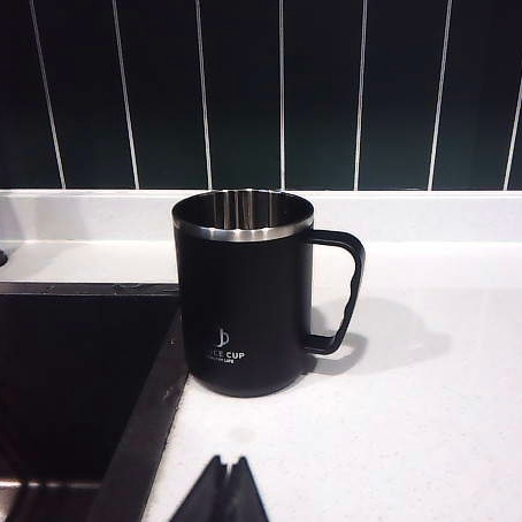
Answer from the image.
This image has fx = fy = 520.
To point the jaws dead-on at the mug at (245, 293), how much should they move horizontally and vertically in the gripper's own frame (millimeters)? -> 16 millimeters left / 80 millimeters down.
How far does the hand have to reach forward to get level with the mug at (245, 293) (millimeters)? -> Roughly 180 millimeters.
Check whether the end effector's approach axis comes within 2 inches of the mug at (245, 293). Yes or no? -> No.
